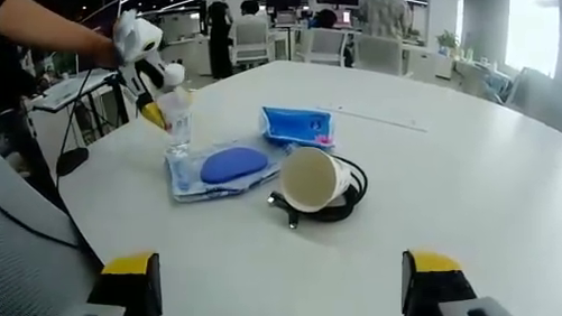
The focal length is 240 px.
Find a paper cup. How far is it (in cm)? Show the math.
Position in the image: (314, 178)
Edge pixels: (283, 165), (338, 196)
Span in pixels = √((338 − 283)² + (196 − 165)²) = 63 px
Real span ≈ 7.3 cm
Distance = focal length × real span / span in pixels = 240 × 7.3 / 63 = 27.8 cm
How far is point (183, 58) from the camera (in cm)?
454.5
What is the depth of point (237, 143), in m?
0.450
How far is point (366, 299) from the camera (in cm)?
18.9
